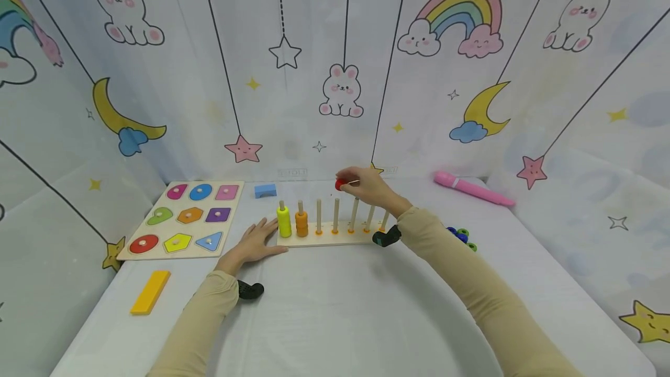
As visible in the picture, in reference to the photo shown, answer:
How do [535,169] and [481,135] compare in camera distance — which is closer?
[535,169]

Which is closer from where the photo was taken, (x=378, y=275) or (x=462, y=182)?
(x=378, y=275)

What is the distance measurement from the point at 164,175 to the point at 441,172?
2.840 feet

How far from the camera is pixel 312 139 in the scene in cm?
70.4

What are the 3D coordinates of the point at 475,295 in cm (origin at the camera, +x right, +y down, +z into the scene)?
(20.1, 16.8, 34.6)

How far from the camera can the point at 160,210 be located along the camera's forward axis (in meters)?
0.66

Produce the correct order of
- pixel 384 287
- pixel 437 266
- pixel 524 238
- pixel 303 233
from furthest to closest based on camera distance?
pixel 524 238 > pixel 303 233 > pixel 384 287 > pixel 437 266

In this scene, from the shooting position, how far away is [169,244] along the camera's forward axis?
1.891 ft

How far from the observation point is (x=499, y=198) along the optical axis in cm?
74.4

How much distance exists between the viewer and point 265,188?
0.72m

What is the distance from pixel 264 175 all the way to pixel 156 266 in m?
0.38

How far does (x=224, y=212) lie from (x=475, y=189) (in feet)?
2.47

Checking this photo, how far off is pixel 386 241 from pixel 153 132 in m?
0.66

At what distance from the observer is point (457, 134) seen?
28.65 inches

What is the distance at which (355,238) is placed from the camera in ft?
2.03

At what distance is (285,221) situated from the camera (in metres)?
0.57

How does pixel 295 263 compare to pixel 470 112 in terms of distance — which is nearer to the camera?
pixel 295 263

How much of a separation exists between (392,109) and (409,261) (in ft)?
1.42

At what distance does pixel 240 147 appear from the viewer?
69.4cm

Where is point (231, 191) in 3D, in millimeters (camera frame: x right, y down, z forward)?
(-302, 11, 733)

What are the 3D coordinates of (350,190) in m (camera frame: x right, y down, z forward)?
(0.036, 0.004, 0.511)

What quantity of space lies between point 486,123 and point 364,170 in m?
0.47

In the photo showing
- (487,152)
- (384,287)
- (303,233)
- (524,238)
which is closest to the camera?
(384,287)
